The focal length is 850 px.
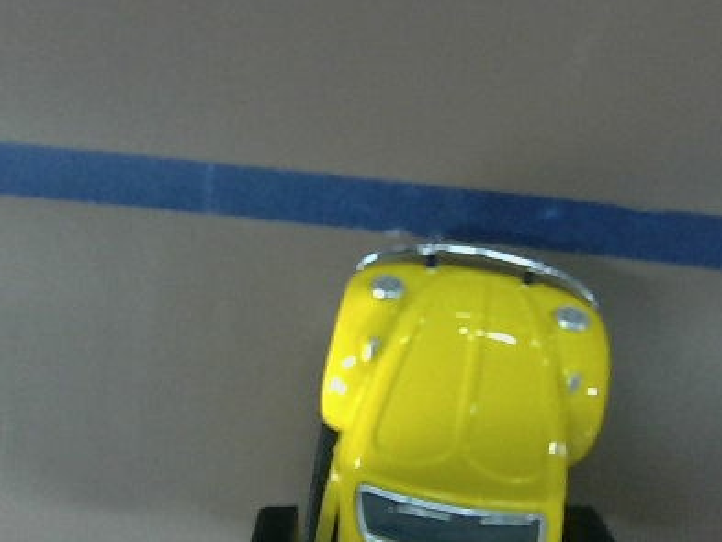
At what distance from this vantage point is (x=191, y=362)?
0.168 metres

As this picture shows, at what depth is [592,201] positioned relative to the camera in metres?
0.160

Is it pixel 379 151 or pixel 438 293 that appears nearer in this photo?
pixel 438 293

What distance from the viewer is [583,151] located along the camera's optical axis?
159 millimetres

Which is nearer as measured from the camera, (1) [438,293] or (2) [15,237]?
(1) [438,293]

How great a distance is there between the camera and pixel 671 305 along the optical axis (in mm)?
162

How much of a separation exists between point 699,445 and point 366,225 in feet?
0.253

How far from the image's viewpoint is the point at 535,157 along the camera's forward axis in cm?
16.0

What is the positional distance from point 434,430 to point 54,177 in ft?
0.293

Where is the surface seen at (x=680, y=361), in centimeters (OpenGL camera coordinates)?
(6.1, -1.7, -16.3)

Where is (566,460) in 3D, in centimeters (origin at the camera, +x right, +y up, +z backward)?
(3.3, -3.0, -13.7)

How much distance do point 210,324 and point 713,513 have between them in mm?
105

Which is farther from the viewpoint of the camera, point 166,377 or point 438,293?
point 166,377

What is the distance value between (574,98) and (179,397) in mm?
96

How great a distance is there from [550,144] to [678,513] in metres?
0.076

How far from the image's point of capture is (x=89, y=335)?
168mm

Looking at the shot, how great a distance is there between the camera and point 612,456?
16.6 cm

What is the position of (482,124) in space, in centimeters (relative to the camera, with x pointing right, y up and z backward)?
(2.3, 2.8, -16.0)

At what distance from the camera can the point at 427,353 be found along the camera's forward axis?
0.134 meters

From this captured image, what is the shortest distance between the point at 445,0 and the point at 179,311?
7.8 cm

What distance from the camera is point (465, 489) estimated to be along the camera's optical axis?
0.130 m
